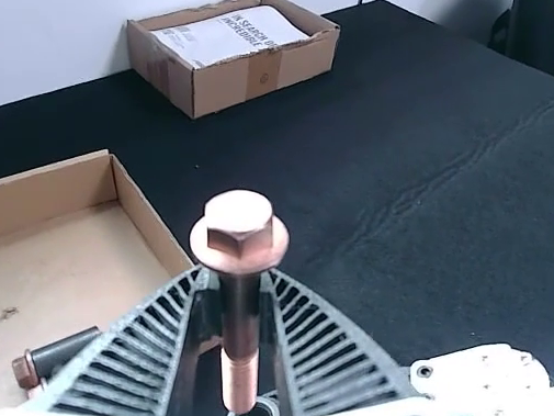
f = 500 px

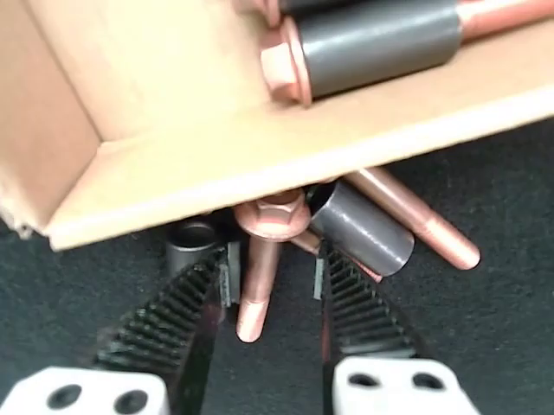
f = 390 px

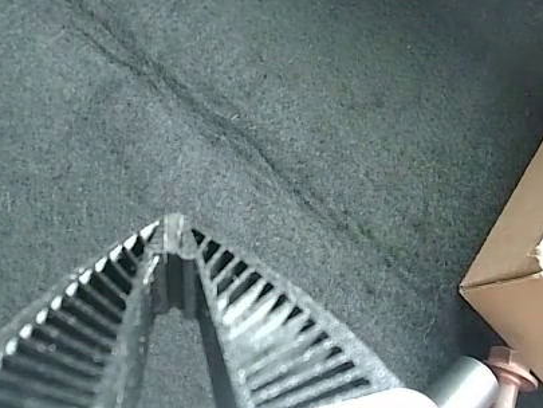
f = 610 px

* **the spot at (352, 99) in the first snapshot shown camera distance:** 21.1 inches.
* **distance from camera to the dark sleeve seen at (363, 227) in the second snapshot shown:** 4.8 inches.
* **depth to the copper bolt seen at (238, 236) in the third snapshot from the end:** 3.9 inches.
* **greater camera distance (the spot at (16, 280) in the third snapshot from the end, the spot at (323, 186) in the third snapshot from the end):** The spot at (323, 186) in the third snapshot from the end.
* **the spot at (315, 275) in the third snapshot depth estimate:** 8.6 inches.
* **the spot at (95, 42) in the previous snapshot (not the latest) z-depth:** 4.1 inches.
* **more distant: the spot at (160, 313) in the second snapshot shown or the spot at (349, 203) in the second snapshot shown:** The spot at (349, 203) in the second snapshot shown.
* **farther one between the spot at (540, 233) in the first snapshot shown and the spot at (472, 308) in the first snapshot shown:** The spot at (540, 233) in the first snapshot shown.
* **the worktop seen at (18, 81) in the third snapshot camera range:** 7.5 inches.
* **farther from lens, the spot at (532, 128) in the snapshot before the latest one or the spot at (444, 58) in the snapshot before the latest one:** The spot at (532, 128) in the snapshot before the latest one.
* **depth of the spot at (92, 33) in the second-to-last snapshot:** 4.1 inches.
